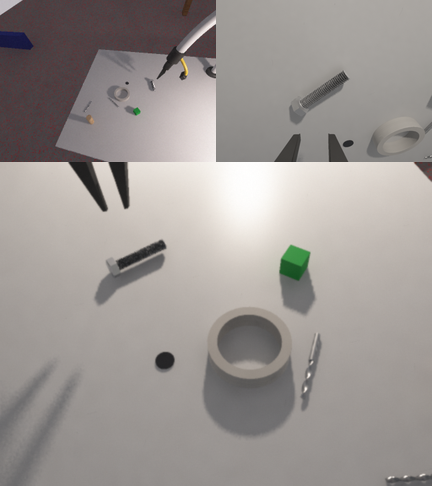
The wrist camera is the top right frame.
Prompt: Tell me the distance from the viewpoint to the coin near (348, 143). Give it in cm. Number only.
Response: 29.5

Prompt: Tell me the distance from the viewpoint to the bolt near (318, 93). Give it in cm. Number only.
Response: 18.4

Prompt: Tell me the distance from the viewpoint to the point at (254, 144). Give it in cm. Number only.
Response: 25.4

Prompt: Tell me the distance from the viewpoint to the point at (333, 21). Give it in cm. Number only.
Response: 15.2

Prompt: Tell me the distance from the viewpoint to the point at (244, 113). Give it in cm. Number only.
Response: 20.8

